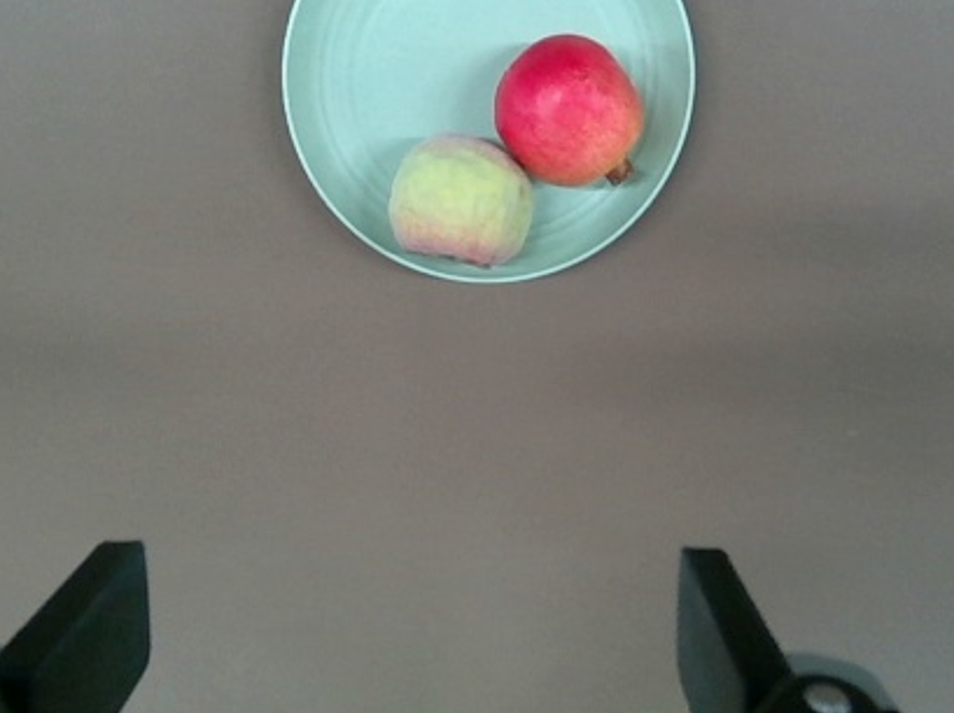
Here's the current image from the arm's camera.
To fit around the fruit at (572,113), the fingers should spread 7.5 centimeters.
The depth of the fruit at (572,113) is 44.9 centimeters.
